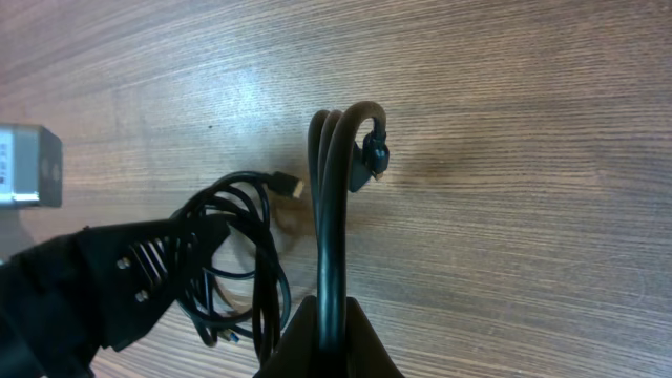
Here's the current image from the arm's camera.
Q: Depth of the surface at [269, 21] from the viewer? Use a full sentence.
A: Seen from the camera, the surface at [269, 21] lies at a depth of 265 millimeters.
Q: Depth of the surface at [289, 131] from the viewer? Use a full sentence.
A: Seen from the camera, the surface at [289, 131] lies at a depth of 269 millimeters.
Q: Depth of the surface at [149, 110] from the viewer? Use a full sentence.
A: Seen from the camera, the surface at [149, 110] lies at a depth of 327 millimeters.
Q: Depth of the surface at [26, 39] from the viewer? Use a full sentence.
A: Seen from the camera, the surface at [26, 39] lies at a depth of 392 millimeters.
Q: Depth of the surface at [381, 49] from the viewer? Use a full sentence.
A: Seen from the camera, the surface at [381, 49] lies at a depth of 233 millimeters.
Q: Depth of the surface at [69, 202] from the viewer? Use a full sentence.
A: Seen from the camera, the surface at [69, 202] lies at a depth of 395 millimeters.
